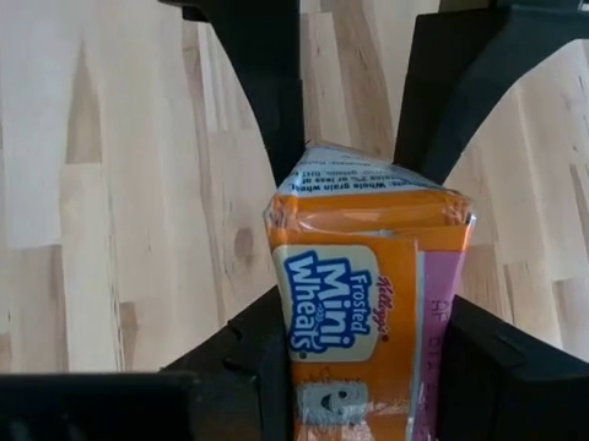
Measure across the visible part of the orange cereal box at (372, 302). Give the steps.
True size ≈ 3.3 cm
Opposite edges: (279, 286), (448, 316)
Size in the image = √((448 − 279)² + (316 − 286)²) = 172 px
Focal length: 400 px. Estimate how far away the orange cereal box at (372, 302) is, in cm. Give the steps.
Depth = focal length × true size / size in the image = 400 × 3.3 / 172 = 7.7 cm
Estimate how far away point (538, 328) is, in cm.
37.8
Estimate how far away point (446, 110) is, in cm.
10.6
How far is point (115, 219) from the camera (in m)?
0.348
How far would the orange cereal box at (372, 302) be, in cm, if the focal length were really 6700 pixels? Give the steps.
Depth = focal length × true size / size in the image = 6700 × 3.3 / 172 = 128.5 cm
